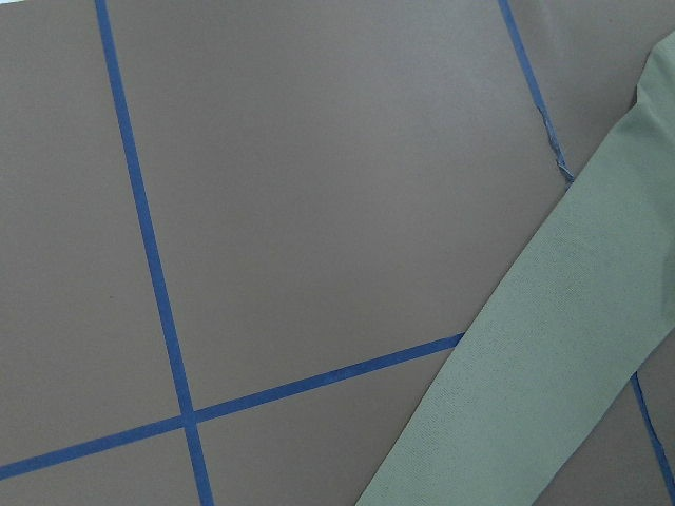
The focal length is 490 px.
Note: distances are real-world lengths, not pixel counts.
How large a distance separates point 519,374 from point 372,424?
142 millimetres

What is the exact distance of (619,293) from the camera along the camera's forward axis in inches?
18.75

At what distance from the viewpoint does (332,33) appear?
0.484m

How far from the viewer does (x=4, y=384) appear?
38.6 centimetres

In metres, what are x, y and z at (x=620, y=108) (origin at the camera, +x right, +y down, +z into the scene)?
(0.298, -0.156, 0.516)

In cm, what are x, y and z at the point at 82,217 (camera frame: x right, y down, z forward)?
(-21.8, -3.3, 41.8)

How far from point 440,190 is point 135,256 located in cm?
28.3

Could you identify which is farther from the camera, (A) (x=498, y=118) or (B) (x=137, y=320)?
(A) (x=498, y=118)

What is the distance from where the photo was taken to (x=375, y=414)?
1.386ft

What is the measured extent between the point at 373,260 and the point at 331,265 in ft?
0.128

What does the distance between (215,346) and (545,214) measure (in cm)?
33.5

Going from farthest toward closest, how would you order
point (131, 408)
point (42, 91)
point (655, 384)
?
point (655, 384)
point (42, 91)
point (131, 408)

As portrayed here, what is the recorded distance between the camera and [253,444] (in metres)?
0.404

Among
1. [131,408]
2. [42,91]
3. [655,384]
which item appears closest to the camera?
[131,408]

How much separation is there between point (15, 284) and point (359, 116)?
333mm

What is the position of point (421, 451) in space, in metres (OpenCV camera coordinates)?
(0.071, 0.168, 0.421)

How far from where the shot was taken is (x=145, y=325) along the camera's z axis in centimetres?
40.9

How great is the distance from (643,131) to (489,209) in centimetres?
20.0

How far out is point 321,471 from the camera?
1.337 ft

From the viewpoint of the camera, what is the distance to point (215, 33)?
466 millimetres

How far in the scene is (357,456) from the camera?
1.357 feet

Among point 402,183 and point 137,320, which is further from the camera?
point 402,183
